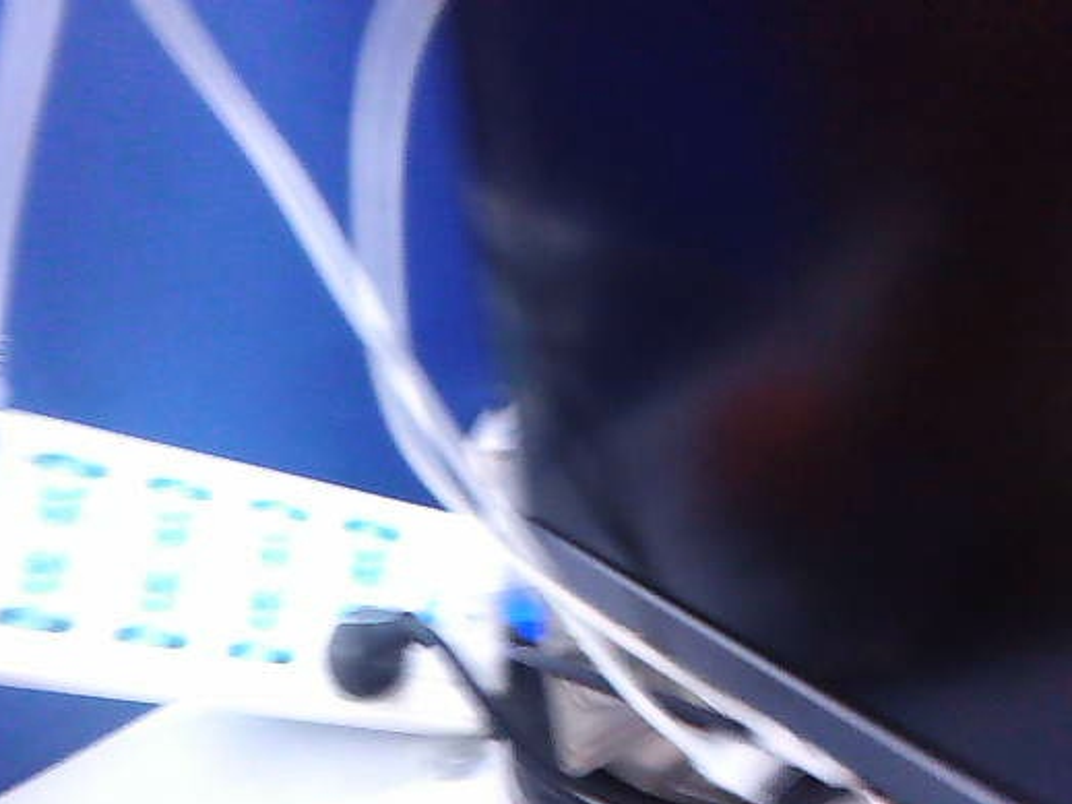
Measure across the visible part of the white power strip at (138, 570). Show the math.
Actual size ≈ 10.5 cm
Edges: (122, 697), (155, 445)
Size in the image = √((155 - 122)² + (697 - 445)²) = 254 px
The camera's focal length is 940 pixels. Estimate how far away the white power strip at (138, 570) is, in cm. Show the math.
Depth = focal length × actual size / size in the image = 940 × 10.5 / 254 = 38.9 cm
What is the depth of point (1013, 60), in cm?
10.2
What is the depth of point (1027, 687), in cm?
13.9
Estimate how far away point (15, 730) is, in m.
0.461
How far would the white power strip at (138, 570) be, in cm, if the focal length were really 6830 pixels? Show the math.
Depth = focal length × actual size / size in the image = 6830 × 10.5 / 254 = 282.3 cm
